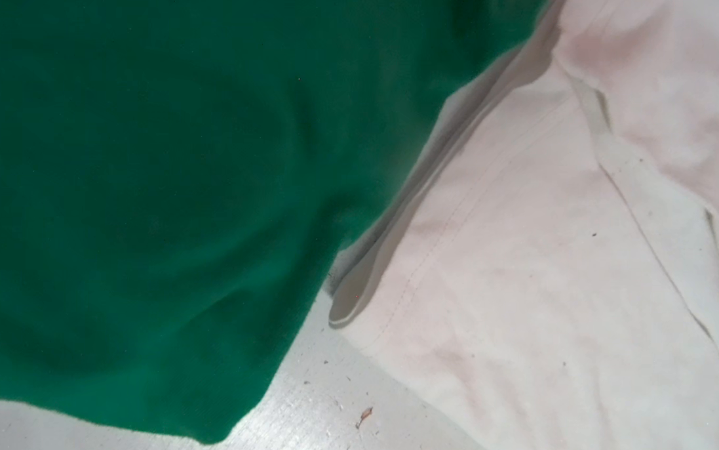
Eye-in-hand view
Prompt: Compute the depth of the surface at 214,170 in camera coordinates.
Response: 10.3 centimetres

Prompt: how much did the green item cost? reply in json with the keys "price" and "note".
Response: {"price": null, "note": "can't tell the price from a photo"}

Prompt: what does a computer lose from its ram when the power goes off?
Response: everything stored in it

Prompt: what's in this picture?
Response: a close-up of a green piece of fabric and a pale pinkish-white one with a stitched hem, lying on a light grey surface with a few bits of debris.

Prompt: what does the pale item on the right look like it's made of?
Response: soft woven or knit fabric

